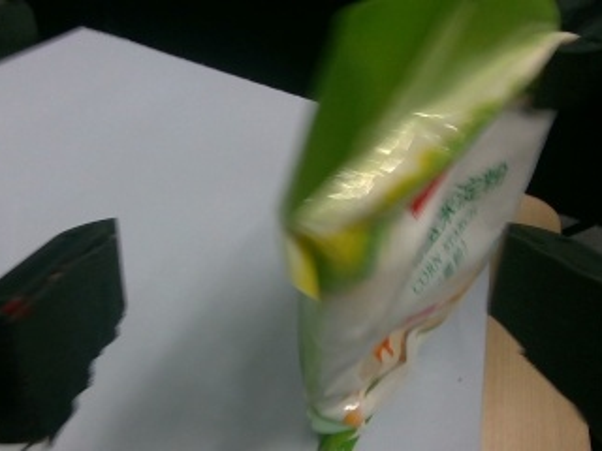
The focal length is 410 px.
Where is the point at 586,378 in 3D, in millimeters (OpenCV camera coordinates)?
(49, 26, 74)

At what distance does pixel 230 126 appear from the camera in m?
0.38

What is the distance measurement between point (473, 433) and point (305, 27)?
740mm

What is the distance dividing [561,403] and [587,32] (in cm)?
23.1

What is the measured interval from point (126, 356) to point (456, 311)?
0.21 m

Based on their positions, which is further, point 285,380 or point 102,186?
point 102,186

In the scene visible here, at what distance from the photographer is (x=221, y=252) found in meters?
0.28

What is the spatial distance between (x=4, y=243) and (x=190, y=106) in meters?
0.22

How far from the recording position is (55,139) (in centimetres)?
32.7

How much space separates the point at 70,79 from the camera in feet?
1.29

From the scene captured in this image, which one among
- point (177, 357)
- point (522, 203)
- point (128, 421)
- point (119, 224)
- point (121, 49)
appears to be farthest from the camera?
point (121, 49)

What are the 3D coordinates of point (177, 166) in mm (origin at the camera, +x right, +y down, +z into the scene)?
(-102, -49, 330)

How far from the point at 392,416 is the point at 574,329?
0.541 feet

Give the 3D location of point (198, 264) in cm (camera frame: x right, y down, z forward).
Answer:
(-6.8, 2.5, 26.4)

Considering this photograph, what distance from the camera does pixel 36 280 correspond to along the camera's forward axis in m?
0.06

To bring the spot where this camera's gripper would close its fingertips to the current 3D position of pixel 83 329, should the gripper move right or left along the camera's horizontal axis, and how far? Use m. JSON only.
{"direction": "left", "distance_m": 0.041}

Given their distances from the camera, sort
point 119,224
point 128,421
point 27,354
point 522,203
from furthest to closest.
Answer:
point 522,203
point 119,224
point 128,421
point 27,354

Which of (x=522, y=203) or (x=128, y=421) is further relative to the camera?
(x=522, y=203)

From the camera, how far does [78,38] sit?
0.46 meters

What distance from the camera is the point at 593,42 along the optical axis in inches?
4.90

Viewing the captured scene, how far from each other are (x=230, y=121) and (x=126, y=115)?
0.10m

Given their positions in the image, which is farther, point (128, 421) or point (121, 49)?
point (121, 49)

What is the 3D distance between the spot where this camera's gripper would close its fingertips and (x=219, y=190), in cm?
21.8

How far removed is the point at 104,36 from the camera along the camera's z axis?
47.1cm

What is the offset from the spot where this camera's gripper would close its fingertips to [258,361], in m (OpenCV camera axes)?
(-0.025, 0.069, 0.112)

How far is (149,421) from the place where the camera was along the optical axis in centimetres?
19.1

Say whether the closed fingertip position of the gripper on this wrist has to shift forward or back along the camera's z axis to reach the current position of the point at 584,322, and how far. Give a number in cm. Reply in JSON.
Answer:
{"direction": "back", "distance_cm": 3.9}
